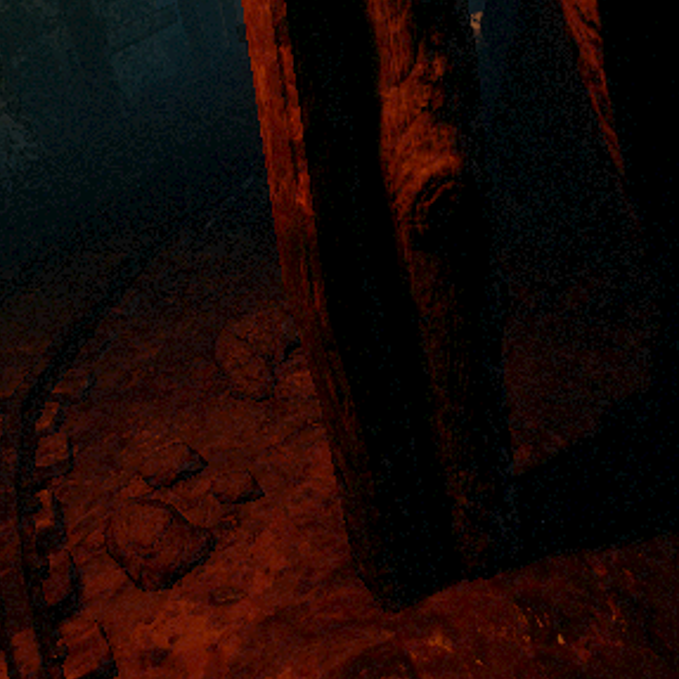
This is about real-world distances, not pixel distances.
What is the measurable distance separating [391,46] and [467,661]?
169 centimetres

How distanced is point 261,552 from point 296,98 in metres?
1.80

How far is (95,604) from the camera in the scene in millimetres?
2798

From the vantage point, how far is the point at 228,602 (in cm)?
272

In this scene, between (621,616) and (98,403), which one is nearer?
(621,616)

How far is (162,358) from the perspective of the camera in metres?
3.89

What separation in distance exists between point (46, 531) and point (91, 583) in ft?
0.91

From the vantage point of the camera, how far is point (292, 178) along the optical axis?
1.75 m

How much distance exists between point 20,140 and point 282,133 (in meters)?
5.68

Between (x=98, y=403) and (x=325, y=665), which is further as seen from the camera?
(x=98, y=403)

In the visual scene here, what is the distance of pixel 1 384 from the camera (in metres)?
3.86

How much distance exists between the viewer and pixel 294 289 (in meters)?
2.01

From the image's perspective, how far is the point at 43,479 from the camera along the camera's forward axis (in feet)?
10.9

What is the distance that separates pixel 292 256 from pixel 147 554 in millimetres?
1425

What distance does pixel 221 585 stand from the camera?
9.11 ft

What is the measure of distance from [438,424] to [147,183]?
4.58 metres

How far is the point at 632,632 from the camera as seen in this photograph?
7.88 feet

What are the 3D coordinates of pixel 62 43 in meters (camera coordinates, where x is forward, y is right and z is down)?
(7.42, -2.94, -3.13)

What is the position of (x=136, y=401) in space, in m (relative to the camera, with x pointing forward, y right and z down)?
(3.64, -0.98, 0.27)

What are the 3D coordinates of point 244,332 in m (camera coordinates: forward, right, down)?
(3.58, -0.46, -0.06)
